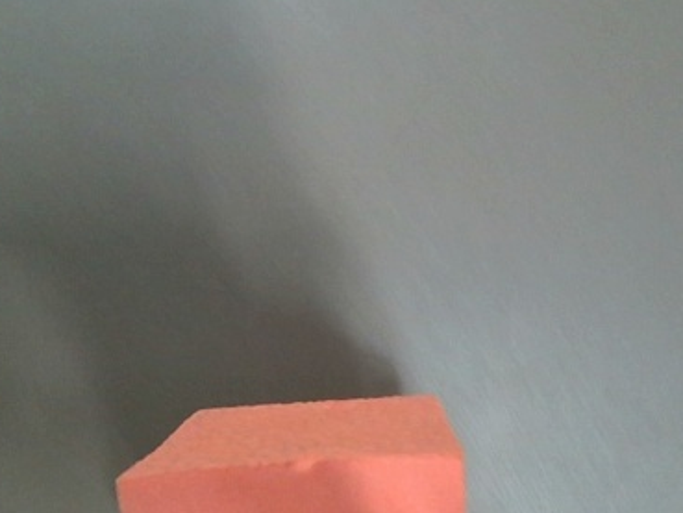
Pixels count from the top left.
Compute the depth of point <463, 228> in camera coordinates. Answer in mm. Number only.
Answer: 207
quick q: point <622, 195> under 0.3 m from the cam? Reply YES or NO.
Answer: YES.
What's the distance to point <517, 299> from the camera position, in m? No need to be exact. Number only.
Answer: 0.21
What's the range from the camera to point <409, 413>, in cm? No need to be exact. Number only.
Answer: 16
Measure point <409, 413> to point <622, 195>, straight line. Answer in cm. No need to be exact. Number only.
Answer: 10
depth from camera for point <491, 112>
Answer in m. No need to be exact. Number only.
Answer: 0.21
